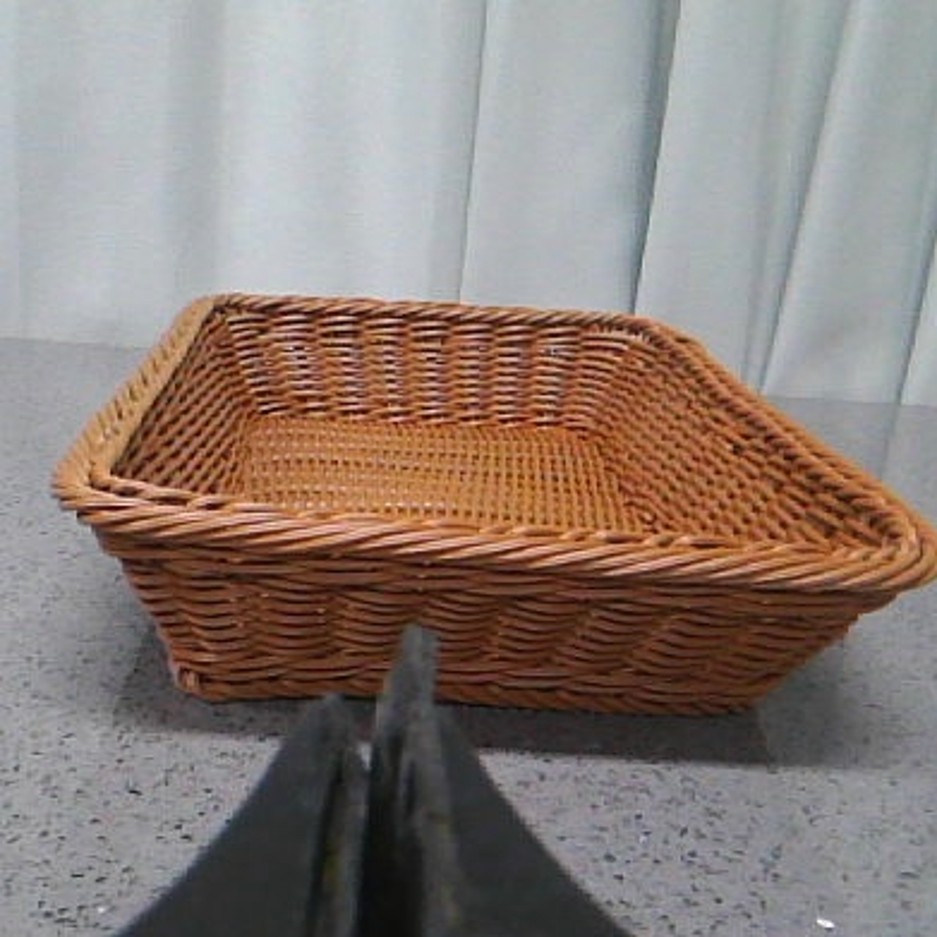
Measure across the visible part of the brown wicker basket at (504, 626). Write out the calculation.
Actual span ≈ 23.9 cm
Opposite edges: (56, 492), (923, 519)
Span in pixels = √((923 − 56)² + (519 − 492)²) = 867 px
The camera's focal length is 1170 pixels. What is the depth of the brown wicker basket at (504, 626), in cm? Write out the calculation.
Depth = focal length × actual span ÷ span in pixels = 1170 × 23.9 ÷ 867 = 32.3 cm
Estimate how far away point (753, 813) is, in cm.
30.7
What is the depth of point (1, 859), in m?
0.265
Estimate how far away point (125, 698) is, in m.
0.339
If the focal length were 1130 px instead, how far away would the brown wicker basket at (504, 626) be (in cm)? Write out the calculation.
Depth = focal length × actual span ÷ span in pixels = 1130 × 23.9 ÷ 867 = 31.1 cm
